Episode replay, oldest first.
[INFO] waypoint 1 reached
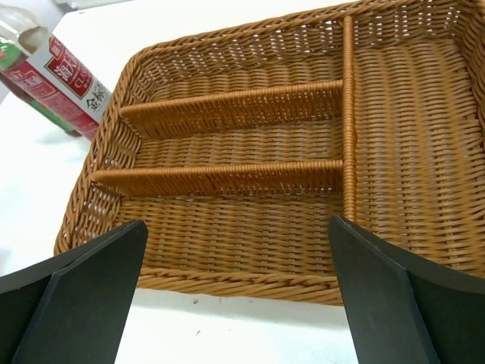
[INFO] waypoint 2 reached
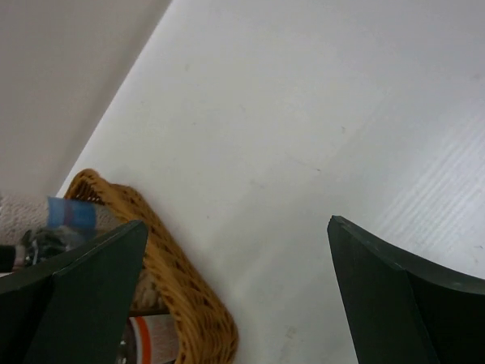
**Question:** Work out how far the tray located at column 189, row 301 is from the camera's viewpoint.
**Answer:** 24.0 cm

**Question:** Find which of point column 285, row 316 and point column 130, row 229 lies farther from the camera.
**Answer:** point column 285, row 316

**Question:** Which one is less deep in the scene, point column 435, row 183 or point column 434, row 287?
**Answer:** point column 434, row 287

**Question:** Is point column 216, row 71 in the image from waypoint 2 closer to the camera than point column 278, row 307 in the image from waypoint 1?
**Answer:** no

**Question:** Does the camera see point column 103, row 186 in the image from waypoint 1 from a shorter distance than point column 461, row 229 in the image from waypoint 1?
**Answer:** no

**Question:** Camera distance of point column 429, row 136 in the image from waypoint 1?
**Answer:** 28.4 cm

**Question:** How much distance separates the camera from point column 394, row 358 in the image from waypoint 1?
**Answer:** 8.3 cm

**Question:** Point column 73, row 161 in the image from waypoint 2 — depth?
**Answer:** 59.0 cm

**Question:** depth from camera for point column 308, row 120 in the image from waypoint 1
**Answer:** 33.1 cm

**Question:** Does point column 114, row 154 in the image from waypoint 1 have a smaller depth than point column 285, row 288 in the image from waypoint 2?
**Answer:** no

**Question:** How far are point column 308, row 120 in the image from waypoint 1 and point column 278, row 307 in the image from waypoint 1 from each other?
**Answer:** 18.7 cm

